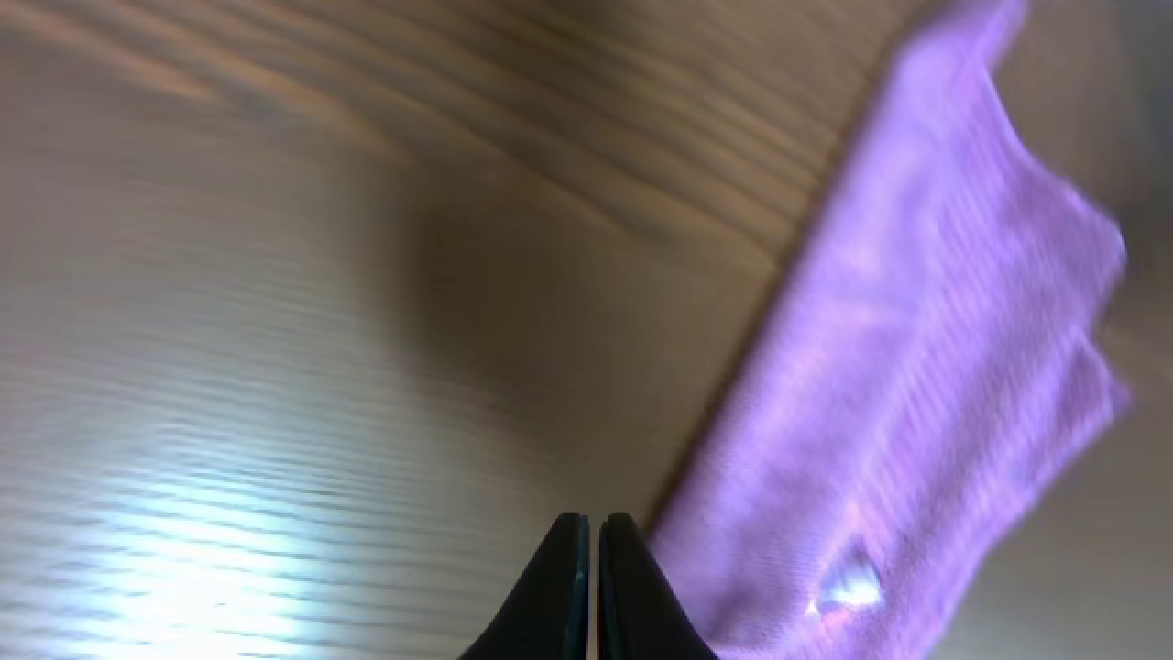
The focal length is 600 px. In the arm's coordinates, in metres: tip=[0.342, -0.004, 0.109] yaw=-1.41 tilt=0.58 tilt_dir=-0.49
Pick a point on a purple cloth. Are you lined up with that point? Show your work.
Purple cloth: at (926, 393)
Going straight down, the gripper lands at: (460, 423)
Offset right in the picture ≈ 0.220 m
Offset up in the picture ≈ 0.004 m
Picture right, in the arm's axes = (cos(yaw), sin(yaw)) = (cos(-1.41), sin(-1.41)) = (0.160, -0.987)
Picture up, in the arm's axes = (-sin(yaw), cos(yaw)) = (0.987, 0.160)
Move = offset right × picture right + offset up × picture up = 0.220 × (0.160, -0.987) + 0.004 × (0.987, 0.160) = (0.039, -0.216) m
Goal = tip + move = (0.342, -0.004) + (0.039, -0.216) = (0.381, -0.220) m
Distance to move = √(0.039² + (-0.216)²) = 0.219 m
Lined up (within 0.02 m)? 0.219 ≥ 0.02, so no
